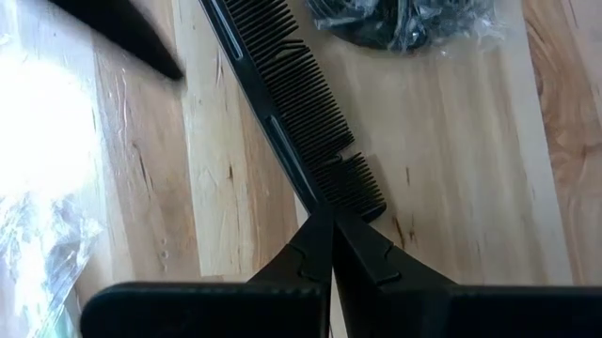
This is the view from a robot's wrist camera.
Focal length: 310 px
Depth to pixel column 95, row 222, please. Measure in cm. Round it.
13 centimetres

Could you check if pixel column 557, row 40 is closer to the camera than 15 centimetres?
yes

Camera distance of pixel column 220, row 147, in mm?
113 millimetres

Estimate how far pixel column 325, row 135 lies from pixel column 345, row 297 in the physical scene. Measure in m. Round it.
0.05 metres

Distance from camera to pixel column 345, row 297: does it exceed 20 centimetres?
no

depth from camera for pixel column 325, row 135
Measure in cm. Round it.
10 centimetres

